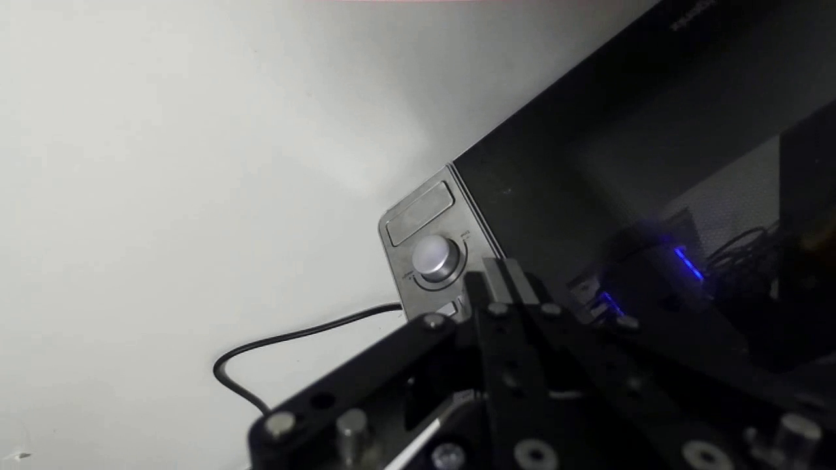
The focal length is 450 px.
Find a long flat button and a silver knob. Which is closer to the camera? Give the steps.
Long flat button: at (420, 213), depth ~ 34.0 cm
Silver knob: at (435, 257), depth ~ 29.9 cm
Depths: 29.9 < 34.0
Answer: silver knob
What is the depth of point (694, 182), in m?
0.237
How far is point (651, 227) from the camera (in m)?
0.240
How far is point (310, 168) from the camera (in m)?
0.332
